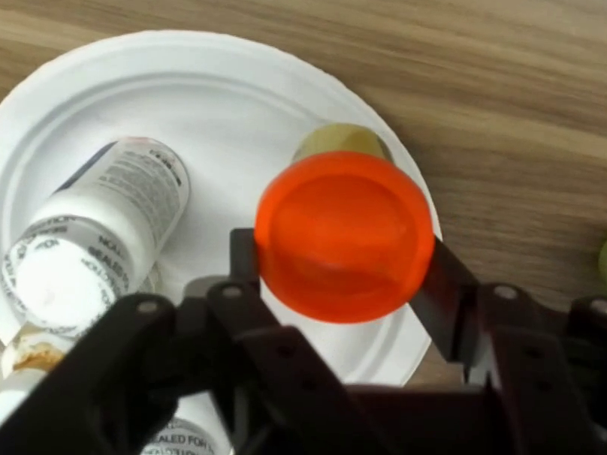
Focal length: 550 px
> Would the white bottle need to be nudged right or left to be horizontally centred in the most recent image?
Right.
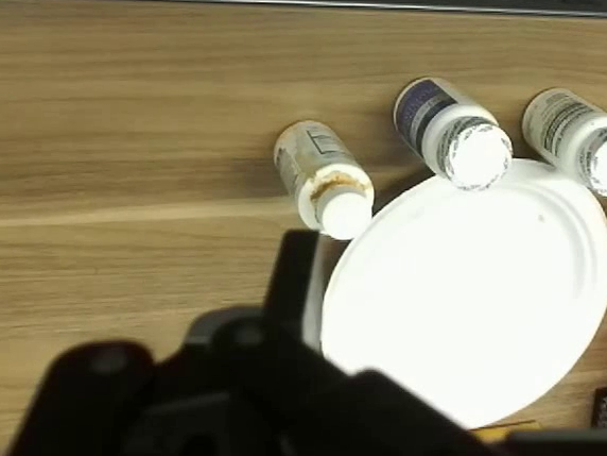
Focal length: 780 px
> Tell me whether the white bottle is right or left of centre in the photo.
Right.
